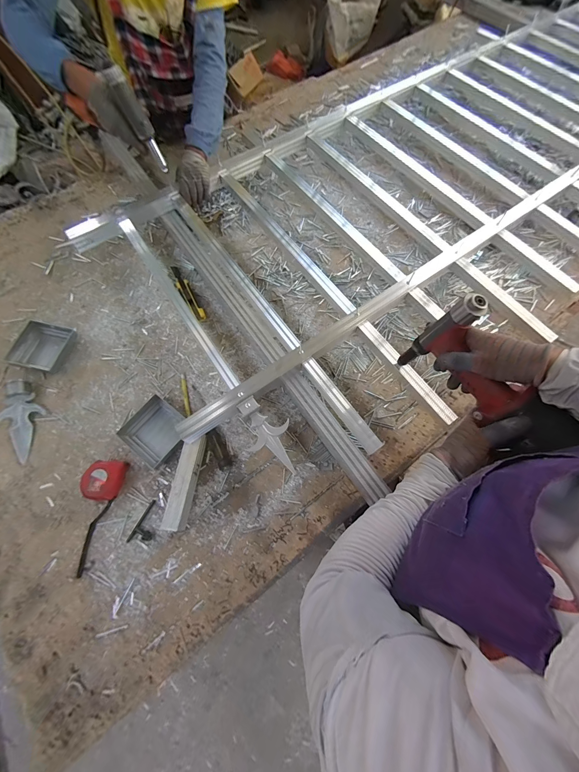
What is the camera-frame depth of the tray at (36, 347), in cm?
60.8
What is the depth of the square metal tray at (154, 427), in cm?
55.9
